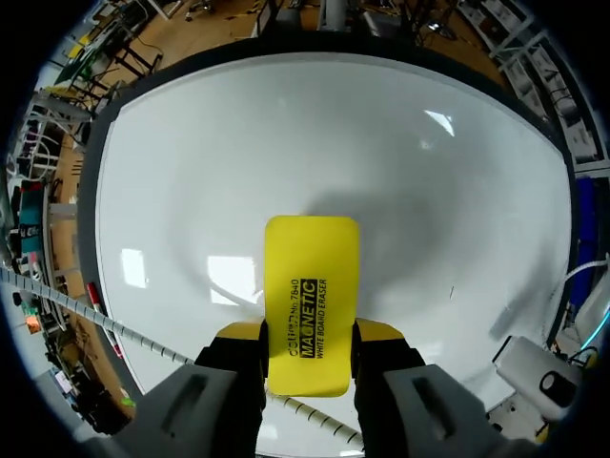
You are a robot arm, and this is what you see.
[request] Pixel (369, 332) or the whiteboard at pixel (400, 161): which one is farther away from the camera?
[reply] The whiteboard at pixel (400, 161) is more distant.
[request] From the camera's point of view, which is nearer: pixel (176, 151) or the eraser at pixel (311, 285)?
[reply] The eraser at pixel (311, 285) is nearer.
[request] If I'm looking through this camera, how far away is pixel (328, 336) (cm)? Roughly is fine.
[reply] I'd say 9 centimeters.
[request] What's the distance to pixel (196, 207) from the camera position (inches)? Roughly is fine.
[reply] About 6 inches from the camera.
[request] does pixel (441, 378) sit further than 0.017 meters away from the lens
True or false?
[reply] true
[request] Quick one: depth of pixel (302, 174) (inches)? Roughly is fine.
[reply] It's 6 inches away.
